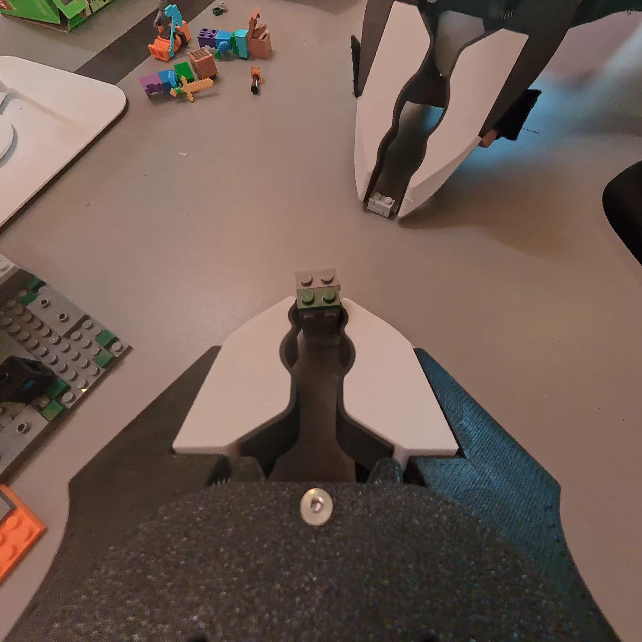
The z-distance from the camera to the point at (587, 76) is 24.2 cm.
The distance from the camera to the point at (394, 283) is 16.9 cm.
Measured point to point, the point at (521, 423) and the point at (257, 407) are 14.1 cm apart.
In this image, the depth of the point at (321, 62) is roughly 25.2 cm.
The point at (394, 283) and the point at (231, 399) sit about 12.6 cm from each other.
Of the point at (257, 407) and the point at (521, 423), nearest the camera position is the point at (257, 407).
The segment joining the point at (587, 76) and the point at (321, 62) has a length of 24.0 cm.
